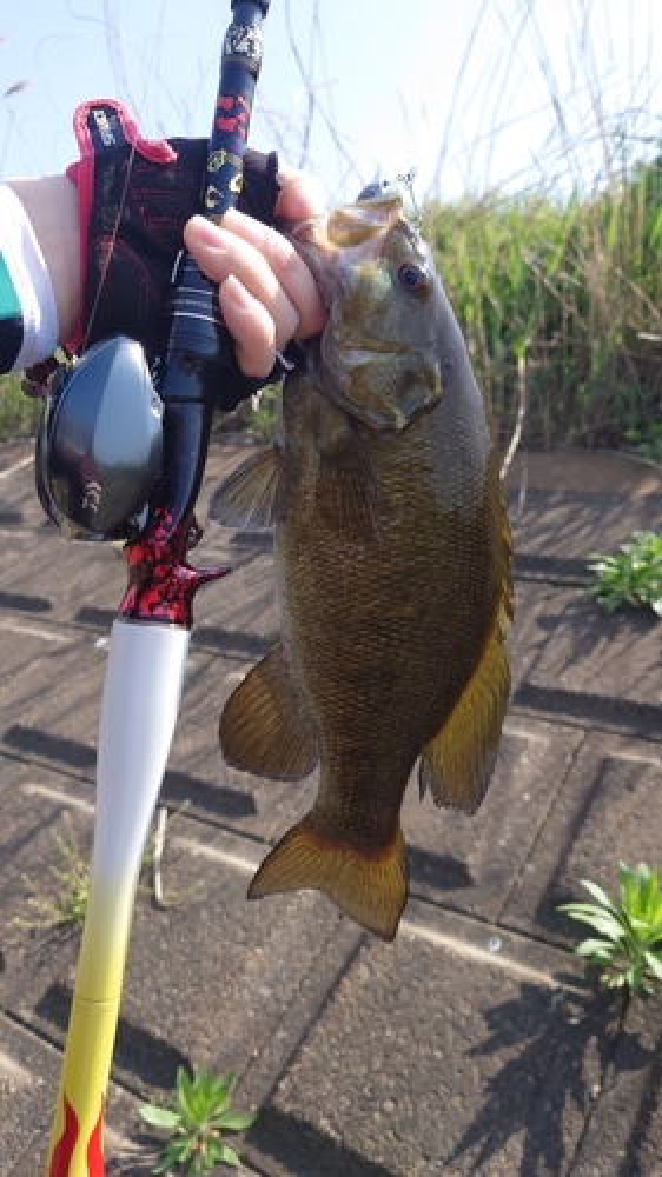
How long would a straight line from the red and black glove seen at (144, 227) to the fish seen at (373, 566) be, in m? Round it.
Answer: Roughly 0.18 metres.
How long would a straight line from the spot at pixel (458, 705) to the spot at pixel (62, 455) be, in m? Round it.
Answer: Roughly 0.19 metres.
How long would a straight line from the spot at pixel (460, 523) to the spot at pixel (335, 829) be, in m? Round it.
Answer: Roughly 0.14 metres.
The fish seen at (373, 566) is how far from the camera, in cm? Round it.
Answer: 50 centimetres.
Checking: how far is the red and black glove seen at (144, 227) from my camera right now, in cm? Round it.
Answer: Maybe 53 centimetres.
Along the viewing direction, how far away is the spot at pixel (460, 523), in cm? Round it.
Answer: Around 49 centimetres.
